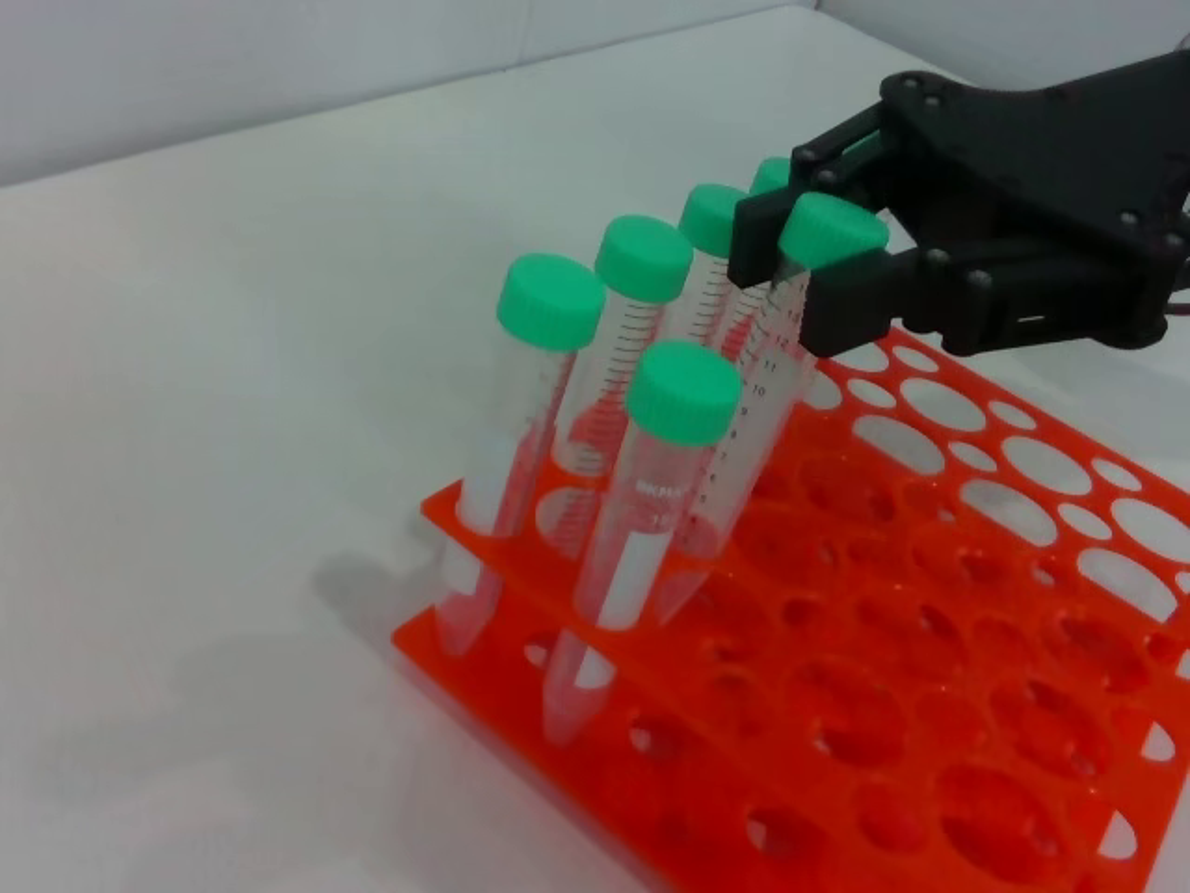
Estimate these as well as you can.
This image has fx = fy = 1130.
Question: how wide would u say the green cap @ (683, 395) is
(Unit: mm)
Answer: 19 mm

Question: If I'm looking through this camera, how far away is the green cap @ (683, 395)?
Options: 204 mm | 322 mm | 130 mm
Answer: 204 mm

